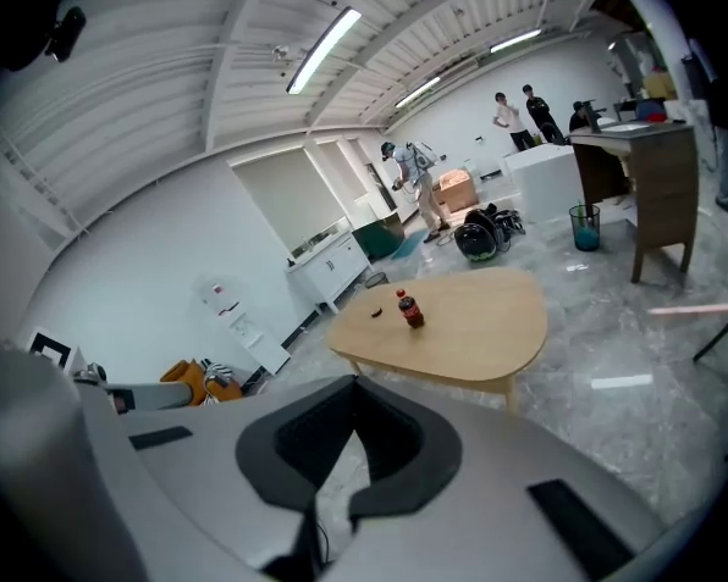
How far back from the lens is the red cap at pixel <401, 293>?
61.6 centimeters
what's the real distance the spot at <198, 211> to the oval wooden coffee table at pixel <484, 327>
284.8 centimeters
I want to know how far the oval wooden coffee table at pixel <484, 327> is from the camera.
49.4 centimeters
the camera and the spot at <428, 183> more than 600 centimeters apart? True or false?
False
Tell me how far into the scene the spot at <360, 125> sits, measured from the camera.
359.6 centimeters
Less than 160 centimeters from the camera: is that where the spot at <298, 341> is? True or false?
False
